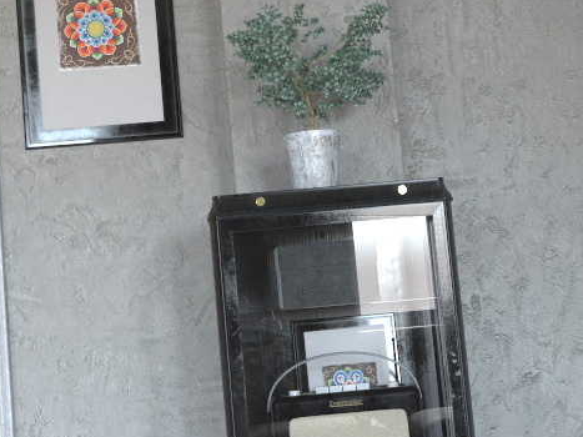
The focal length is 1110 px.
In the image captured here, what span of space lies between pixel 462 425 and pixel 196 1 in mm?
1458

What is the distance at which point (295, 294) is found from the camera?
258cm

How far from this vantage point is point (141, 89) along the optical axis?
3206mm

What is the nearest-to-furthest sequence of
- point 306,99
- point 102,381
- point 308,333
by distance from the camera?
point 308,333 < point 306,99 < point 102,381

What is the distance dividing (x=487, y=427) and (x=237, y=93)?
3.90 ft

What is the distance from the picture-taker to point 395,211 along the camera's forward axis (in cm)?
260

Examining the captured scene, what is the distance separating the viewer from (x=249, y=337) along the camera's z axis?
256 cm

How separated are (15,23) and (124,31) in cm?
32

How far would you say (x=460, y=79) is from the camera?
3.27m

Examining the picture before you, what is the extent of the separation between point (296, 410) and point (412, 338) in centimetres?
31

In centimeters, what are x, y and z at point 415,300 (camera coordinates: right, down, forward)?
(29, 19, 259)

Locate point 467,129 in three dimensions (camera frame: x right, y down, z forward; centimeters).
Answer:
(52, -26, 326)

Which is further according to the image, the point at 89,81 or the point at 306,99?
the point at 89,81

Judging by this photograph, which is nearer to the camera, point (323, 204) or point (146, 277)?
point (323, 204)

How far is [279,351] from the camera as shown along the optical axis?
2566 mm

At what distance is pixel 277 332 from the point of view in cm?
257

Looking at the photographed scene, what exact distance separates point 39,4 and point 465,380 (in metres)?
1.64

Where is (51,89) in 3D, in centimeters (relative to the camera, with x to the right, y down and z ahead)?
(-70, -38, 319)

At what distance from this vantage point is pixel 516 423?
321 cm

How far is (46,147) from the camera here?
318 centimetres

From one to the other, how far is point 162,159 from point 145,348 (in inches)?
21.6

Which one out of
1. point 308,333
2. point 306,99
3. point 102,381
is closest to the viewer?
point 308,333

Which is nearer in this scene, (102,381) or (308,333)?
(308,333)
